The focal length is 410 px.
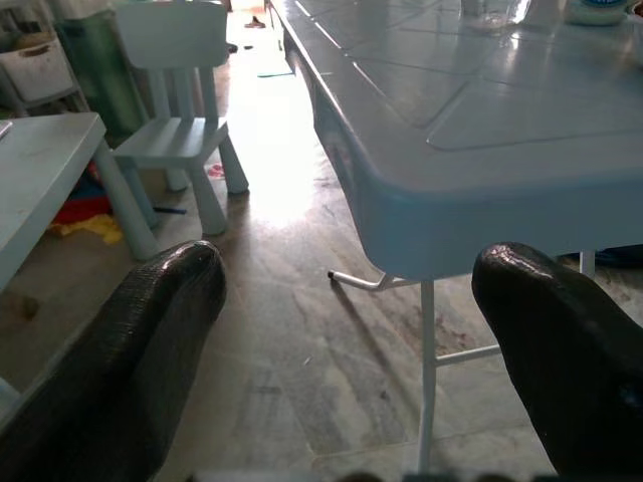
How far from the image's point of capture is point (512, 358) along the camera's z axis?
0.087m

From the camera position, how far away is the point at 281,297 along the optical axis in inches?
44.00

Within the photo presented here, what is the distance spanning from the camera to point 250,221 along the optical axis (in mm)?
1367

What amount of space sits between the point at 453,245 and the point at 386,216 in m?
0.029

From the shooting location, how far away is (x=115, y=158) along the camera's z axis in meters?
1.213

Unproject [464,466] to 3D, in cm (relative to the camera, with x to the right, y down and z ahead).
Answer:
(27.5, 43.6, 79.1)

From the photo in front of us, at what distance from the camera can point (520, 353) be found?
0.083 meters

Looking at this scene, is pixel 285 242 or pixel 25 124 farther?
pixel 285 242

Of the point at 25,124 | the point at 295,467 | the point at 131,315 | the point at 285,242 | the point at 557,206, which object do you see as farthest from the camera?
the point at 285,242

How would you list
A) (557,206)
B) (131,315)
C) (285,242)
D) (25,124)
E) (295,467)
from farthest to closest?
1. (285,242)
2. (25,124)
3. (295,467)
4. (557,206)
5. (131,315)

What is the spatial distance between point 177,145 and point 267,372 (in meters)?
0.738

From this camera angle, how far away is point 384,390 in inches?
35.76

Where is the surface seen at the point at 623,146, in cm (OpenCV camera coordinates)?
(13.4, -4.3, 18.1)

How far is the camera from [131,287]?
71 mm

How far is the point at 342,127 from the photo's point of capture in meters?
0.215

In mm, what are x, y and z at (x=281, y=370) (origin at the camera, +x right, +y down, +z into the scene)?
(-97, 298, 953)

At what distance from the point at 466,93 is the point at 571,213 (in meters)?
0.112

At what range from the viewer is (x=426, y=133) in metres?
0.201

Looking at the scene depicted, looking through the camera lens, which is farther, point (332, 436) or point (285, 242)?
point (285, 242)

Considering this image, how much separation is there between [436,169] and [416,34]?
272mm

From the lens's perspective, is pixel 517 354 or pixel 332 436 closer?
pixel 517 354

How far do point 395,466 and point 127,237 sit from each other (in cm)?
94.7

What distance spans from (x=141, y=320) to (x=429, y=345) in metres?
0.772
